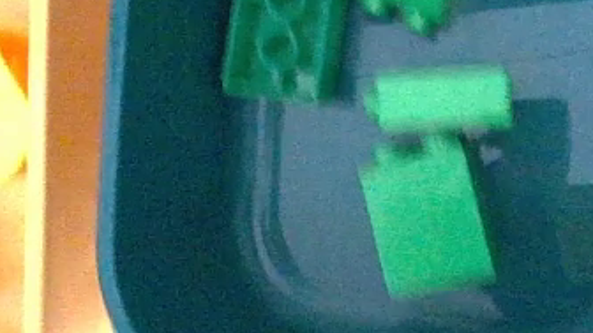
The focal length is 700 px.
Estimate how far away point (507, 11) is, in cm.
22.9
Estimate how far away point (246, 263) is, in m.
0.24
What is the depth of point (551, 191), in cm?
22.6
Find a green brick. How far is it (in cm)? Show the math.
Position in the image: (420, 192)
Endpoints: (410, 150), (443, 289)
Size in the image = sqrt((443 - 410)^2 + (289 - 150)^2) = 143 px
Real size ≈ 4.1 cm
Distance = focal length * real size / size in the image = 700 * 4.1 / 143 = 20.1 cm
